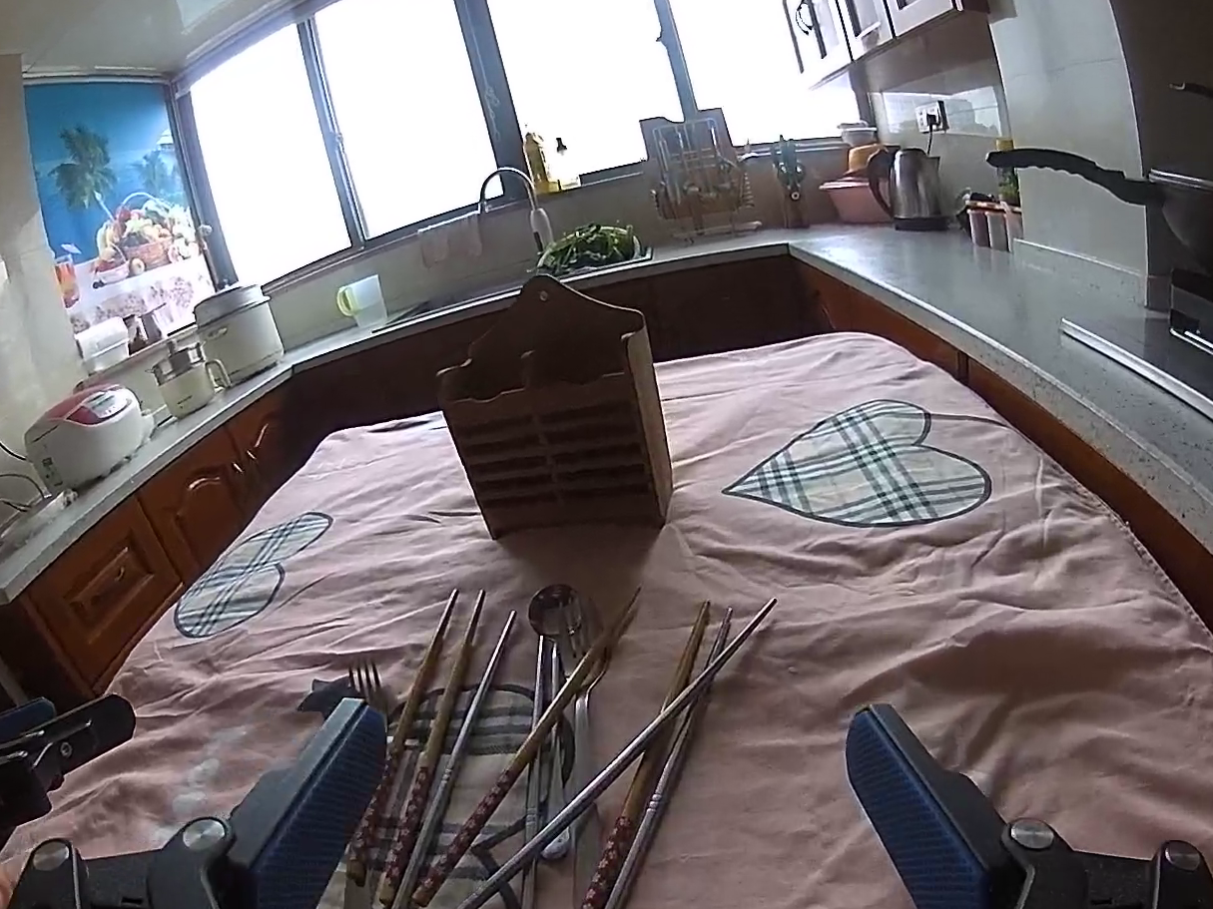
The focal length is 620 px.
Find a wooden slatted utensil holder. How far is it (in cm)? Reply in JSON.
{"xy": [552, 406], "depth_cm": 41.6}
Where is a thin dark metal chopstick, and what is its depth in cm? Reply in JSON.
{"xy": [686, 698], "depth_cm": 28.2}
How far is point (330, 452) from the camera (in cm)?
80.6
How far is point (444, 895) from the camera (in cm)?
22.5
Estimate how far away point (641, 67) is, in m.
1.725
